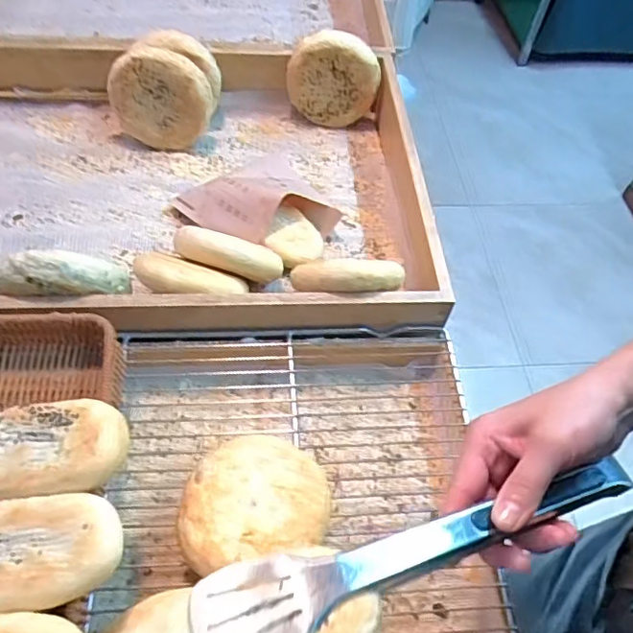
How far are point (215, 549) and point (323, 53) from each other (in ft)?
1.978

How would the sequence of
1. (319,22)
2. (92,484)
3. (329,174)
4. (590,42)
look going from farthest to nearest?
(590,42) → (319,22) → (329,174) → (92,484)

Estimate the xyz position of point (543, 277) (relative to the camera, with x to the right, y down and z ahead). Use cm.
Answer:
(68.4, -11.7, 172.0)

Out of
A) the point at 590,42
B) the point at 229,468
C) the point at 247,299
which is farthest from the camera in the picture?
the point at 590,42

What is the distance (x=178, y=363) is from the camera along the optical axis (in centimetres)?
52.0

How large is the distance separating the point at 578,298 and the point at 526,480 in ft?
5.004

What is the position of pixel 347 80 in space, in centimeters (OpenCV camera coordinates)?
(4.1, -31.2, 75.1)

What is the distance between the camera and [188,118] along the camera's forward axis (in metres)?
0.721

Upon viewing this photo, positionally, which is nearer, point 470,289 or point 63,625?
point 63,625

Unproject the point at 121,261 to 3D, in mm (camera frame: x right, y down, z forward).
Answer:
(-216, -61, 632)

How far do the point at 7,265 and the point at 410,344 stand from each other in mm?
363

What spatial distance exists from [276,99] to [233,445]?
53.2 cm

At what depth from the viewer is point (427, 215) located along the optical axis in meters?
0.571

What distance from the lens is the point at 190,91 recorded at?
2.288 ft

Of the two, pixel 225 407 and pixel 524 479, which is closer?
pixel 524 479

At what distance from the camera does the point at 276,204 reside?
62.0 cm

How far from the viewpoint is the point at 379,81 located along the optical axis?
74.1 centimetres

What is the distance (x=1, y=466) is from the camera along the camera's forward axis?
15.19 inches

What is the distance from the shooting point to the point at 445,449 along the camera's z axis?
49.0 centimetres

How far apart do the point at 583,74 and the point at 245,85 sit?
2.175 meters

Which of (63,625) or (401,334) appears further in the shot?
(401,334)

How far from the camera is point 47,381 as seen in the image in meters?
0.484

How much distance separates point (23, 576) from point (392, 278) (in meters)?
0.361
